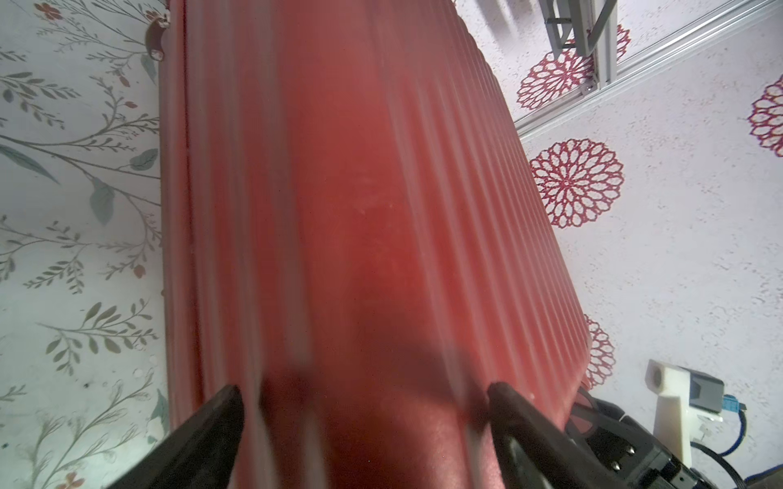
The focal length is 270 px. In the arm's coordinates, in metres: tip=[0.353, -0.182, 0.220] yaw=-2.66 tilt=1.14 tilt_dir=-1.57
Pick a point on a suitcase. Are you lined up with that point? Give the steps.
Suitcase: pixel (339, 212)
Going straight down, the gripper lands at: (372, 397)
Offset right in the image: about -0.031 m
Offset up in the image: about 0.049 m
Image right, in the arm's axes = (cos(yaw), sin(yaw)) = (cos(-2.66), sin(-2.66)) = (-0.886, -0.463)
Image up, in the arm's axes = (-sin(yaw), cos(yaw)) = (0.463, -0.886)
Move = offset right * image right + offset up * image up = -0.031 * (-0.886, -0.463) + 0.049 * (0.463, -0.886) = (0.050, -0.029) m
Target = tip + move = (0.353, -0.182) + (0.050, -0.029) = (0.403, -0.211) m
Length of the move = sqrt(0.050^2 + (-0.029)^2) = 0.058 m
Lined up (within 0.02 m)? 0.058 >= 0.02, so no
